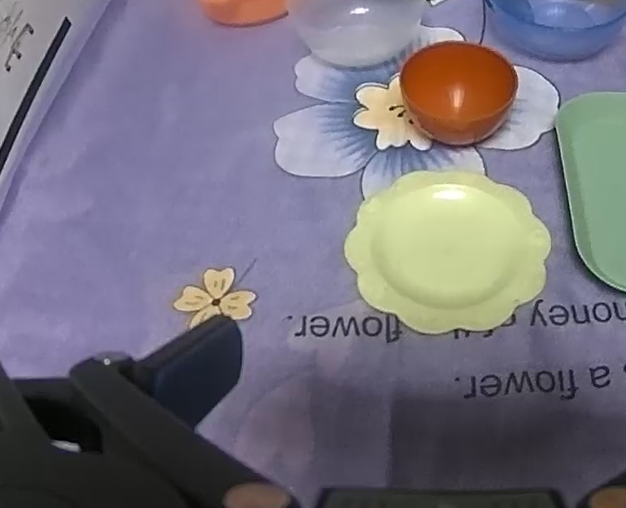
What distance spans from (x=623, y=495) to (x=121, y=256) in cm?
30.9

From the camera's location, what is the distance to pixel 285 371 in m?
0.279

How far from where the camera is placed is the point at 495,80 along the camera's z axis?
0.329 metres

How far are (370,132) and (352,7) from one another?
0.381 feet

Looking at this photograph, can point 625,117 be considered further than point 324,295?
Yes

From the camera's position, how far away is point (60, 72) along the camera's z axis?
0.426 metres

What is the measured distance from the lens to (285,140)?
36.5cm

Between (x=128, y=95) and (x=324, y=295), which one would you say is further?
(x=128, y=95)

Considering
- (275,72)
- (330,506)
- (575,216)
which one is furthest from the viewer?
(275,72)

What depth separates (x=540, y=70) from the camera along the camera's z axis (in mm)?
368

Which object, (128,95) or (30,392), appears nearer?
(30,392)

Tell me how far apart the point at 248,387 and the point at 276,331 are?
3.1 cm

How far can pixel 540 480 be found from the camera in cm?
23.0

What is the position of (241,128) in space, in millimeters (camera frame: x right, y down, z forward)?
(-46, -76, 377)

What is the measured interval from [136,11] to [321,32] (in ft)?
0.609

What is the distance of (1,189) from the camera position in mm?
382

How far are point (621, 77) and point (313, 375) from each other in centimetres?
27.2

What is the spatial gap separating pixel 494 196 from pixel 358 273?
0.271ft

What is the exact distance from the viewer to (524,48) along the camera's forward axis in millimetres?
381

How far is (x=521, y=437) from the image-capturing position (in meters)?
0.242

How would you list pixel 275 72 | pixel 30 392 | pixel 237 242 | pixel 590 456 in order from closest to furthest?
1. pixel 30 392
2. pixel 590 456
3. pixel 237 242
4. pixel 275 72

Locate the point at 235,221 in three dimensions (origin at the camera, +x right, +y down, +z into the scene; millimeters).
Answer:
(-42, -17, 336)

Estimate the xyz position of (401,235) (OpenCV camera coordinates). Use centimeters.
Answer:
(4.4, -0.9, 30.5)
